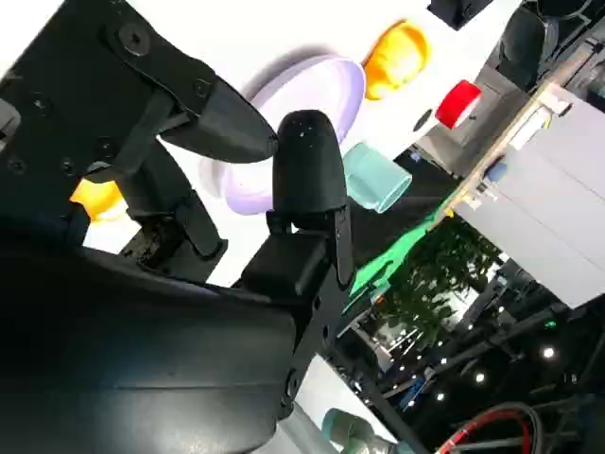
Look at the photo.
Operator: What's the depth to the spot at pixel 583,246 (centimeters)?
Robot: 224.5 cm.
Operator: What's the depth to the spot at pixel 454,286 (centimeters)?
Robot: 418.3 cm.
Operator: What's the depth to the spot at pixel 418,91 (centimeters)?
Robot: 61.5 cm.
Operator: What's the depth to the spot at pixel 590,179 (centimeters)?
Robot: 203.6 cm.
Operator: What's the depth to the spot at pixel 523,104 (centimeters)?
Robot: 172.5 cm.
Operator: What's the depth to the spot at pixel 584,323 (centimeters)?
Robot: 422.0 cm.
